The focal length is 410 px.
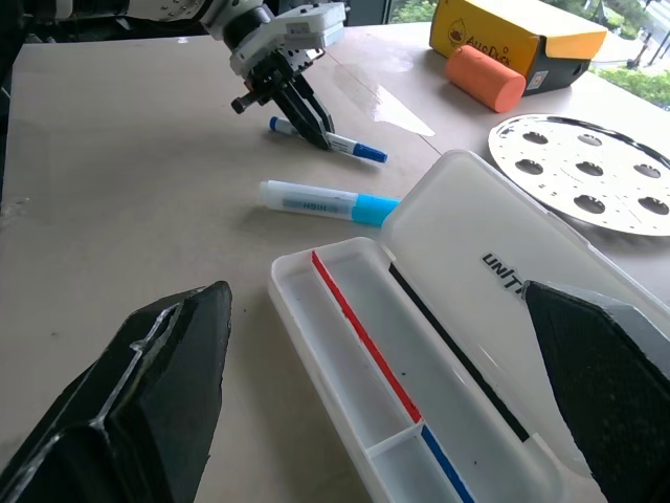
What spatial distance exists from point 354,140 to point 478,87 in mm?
211

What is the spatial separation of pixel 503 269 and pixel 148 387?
22.2cm

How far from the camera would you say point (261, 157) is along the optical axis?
38.1 cm

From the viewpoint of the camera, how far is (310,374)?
23.6 cm

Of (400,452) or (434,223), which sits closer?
(400,452)

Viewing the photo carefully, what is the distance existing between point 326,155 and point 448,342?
8.38 inches

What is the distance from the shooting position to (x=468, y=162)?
0.267 metres

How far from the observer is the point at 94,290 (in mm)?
265

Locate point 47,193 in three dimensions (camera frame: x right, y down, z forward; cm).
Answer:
(-22.5, -4.7, 32.5)

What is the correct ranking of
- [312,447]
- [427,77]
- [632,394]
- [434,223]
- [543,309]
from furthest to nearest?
[427,77] → [434,223] → [312,447] → [543,309] → [632,394]

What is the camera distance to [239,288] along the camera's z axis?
10.84 inches

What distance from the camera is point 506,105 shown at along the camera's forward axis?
49.7 centimetres

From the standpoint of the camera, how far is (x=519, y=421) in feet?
0.710

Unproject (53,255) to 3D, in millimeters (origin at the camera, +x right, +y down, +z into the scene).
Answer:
(-190, 2, 282)

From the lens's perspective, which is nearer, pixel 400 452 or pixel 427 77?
pixel 400 452

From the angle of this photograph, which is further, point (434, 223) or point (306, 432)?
point (434, 223)

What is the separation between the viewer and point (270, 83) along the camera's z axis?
370 mm

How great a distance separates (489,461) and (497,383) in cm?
4.1

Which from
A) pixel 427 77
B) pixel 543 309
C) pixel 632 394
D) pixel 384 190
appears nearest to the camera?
pixel 632 394

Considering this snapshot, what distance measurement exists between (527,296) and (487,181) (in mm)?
172

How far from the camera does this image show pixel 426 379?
24.1 centimetres

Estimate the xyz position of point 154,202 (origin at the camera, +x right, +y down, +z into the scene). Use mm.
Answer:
(-140, -39, 328)

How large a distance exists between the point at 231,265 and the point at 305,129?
17.0cm
